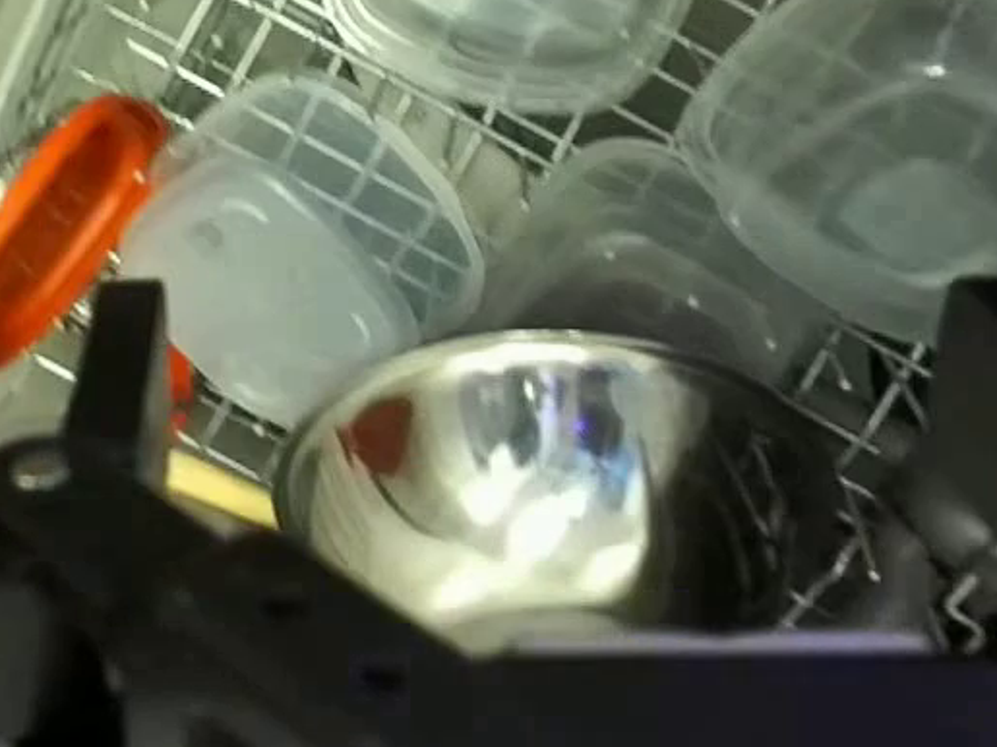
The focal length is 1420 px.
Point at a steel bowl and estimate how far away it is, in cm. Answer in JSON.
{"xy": [541, 473], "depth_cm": 65.5}
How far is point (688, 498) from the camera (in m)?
0.658
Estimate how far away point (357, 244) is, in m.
0.648
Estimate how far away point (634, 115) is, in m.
0.686
